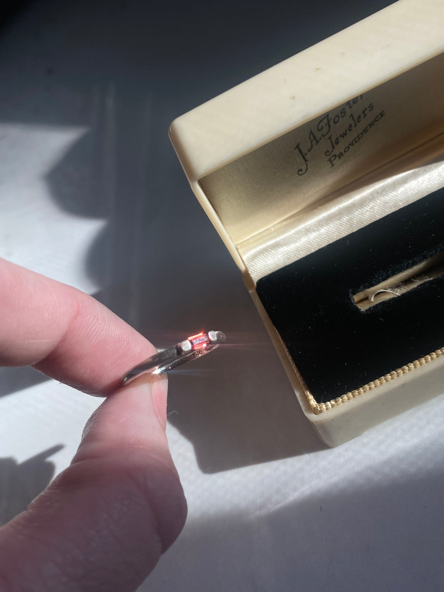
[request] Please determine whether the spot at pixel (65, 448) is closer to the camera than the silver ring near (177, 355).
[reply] No.
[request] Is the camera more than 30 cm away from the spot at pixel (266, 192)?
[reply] No.
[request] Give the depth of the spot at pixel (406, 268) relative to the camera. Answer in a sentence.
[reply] The camera is separated from the spot at pixel (406, 268) by 12.6 cm.
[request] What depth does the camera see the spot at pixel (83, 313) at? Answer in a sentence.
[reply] Seen from the camera, the spot at pixel (83, 313) lies at a depth of 11.9 cm.
